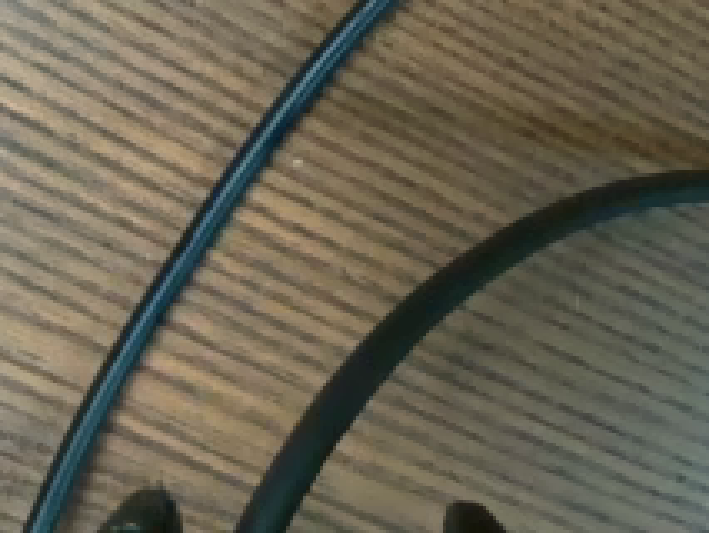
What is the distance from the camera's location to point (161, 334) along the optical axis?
0.433ft

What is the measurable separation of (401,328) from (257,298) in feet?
0.060

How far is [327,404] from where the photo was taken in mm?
136

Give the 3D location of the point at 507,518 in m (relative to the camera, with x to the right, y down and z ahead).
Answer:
(0.020, 0.033, 0.145)

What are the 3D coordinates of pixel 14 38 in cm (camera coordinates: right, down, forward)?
(-3.9, -2.6, 12.1)

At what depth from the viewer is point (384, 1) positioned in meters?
0.125

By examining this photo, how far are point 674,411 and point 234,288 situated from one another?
0.060 metres

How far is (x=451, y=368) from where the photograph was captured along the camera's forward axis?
0.455 feet

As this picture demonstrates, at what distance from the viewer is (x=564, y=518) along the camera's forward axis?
14.6 cm

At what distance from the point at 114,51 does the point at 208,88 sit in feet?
0.038

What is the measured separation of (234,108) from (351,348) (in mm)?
33

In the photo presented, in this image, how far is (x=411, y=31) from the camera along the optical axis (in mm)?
127

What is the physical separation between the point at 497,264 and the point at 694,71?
3.4 cm

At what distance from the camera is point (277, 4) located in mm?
124

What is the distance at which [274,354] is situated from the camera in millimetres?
135

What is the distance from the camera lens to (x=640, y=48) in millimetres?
132

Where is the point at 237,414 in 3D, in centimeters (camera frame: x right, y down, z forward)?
(-1.5, 1.8, 13.6)
